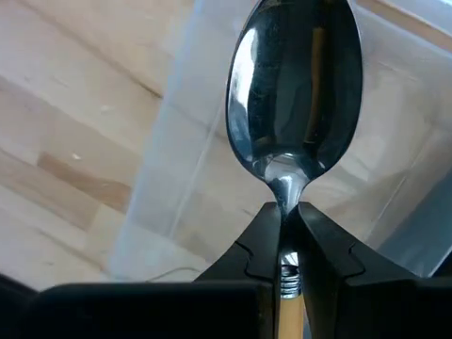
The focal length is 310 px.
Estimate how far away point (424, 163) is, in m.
0.185
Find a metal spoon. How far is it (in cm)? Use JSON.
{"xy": [294, 93], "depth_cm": 9.6}
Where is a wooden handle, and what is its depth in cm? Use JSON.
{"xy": [291, 305], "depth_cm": 10.2}
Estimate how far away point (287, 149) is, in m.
0.099
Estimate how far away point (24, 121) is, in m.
0.185
